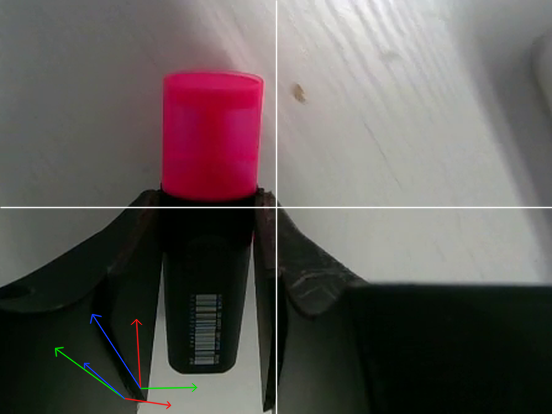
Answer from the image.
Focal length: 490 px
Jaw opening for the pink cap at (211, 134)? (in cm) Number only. 3
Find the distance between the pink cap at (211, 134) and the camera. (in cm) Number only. 13
